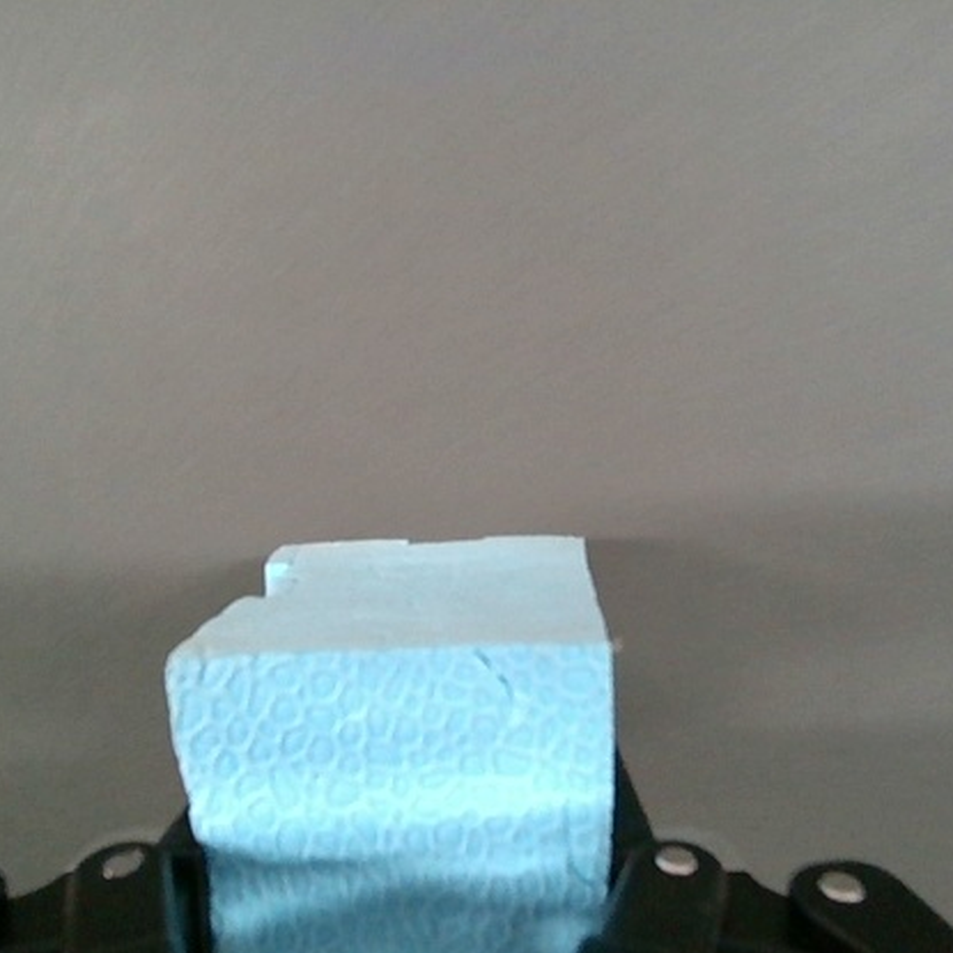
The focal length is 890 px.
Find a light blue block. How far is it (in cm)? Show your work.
Position in the image: (396, 717)
Opposite edges: (184, 781), (611, 781)
Apparent span = 611 - 184 = 427 px
Real span ~ 5.3 cm
Distance from the camera = focal length * real span / apparent span = 890 * 5.3 / 427 = 11.0 cm
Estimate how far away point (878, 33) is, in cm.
18.4
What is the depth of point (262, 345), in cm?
19.5
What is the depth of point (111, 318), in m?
0.195
